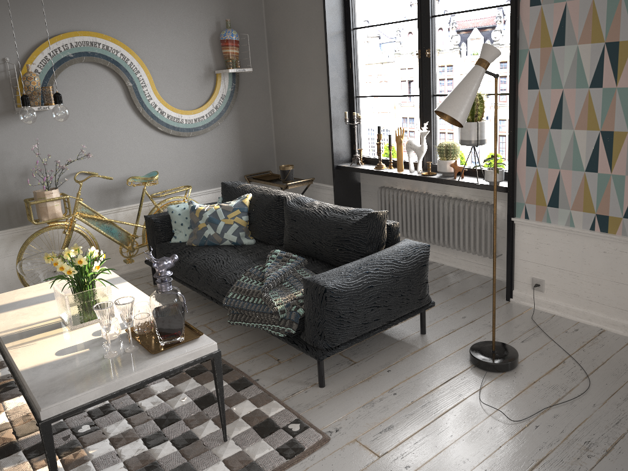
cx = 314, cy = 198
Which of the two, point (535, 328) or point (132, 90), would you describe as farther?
point (132, 90)

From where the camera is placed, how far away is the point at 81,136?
14.7ft

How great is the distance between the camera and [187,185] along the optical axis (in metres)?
4.94

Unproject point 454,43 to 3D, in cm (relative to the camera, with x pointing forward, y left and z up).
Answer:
(3979, -1032, 1138)

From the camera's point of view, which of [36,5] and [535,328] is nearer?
[535,328]

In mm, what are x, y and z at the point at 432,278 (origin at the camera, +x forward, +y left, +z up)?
(4243, -923, -628)

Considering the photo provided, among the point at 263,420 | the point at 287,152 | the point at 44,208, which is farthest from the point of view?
the point at 287,152

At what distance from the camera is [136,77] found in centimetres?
465

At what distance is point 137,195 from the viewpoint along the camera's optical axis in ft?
15.8

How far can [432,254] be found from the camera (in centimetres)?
463

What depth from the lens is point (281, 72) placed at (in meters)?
5.35

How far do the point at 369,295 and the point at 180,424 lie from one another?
1.13 meters

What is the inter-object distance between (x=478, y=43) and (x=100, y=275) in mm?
38998

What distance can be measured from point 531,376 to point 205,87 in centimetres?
370

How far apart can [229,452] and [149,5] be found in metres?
3.75

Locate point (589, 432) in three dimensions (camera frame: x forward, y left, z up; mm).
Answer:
(2377, -1208, -1026)

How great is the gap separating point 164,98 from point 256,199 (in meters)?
1.50

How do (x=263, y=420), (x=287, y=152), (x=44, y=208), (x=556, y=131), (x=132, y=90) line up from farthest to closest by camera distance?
(x=287, y=152)
(x=132, y=90)
(x=44, y=208)
(x=556, y=131)
(x=263, y=420)

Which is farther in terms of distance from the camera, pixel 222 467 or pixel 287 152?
pixel 287 152

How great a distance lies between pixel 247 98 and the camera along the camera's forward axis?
17.7 ft

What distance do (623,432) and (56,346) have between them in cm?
252

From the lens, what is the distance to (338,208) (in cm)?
350

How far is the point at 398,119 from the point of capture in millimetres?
45455
